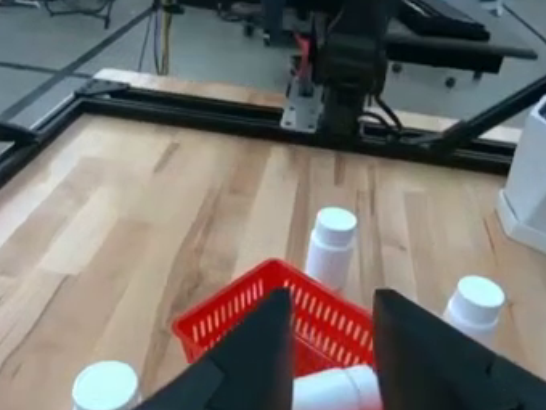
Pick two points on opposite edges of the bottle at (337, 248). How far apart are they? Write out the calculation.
True span ≈ 3.8 cm
Endpoints: (310, 243), (353, 252)
Span in pixels = √((353 - 310)² + (252 - 243)²) = 44 px
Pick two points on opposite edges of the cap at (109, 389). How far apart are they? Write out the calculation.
True span ≈ 3.5 cm
Endpoints: (73, 389), (137, 389)
Span in pixels = 137 - 73 = 64 px
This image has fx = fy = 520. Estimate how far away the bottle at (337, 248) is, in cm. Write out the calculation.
Distance from the camera = focal length · true span / span in pixels = 520 · 3.8 / 44 = 44.9 cm
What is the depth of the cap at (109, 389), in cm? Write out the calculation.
Distance from the camera = focal length · true span / span in pixels = 520 · 3.5 / 64 = 28.4 cm
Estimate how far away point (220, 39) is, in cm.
375.6
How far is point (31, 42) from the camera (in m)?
3.436
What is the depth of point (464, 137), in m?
0.702
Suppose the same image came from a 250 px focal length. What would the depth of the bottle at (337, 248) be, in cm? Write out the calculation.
Distance from the camera = focal length · true span / span in pixels = 250 · 3.8 / 44 = 21.6 cm
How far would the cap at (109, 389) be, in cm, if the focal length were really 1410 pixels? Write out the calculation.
Distance from the camera = focal length · true span / span in pixels = 1410 · 3.5 / 64 = 77.1 cm
